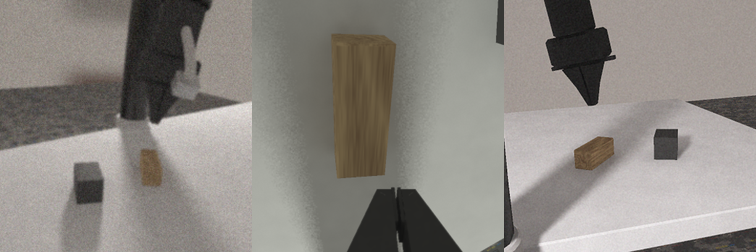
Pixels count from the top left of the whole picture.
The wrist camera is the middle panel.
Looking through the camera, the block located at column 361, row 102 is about 141 millimetres away.
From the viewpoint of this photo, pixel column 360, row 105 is 142 millimetres away.
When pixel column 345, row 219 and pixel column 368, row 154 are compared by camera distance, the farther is pixel column 345, row 219.
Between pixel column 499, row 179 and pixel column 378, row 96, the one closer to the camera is pixel column 378, row 96.
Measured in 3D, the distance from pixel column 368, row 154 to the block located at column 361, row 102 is 34 millimetres.
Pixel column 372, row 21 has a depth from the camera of 155 millimetres.
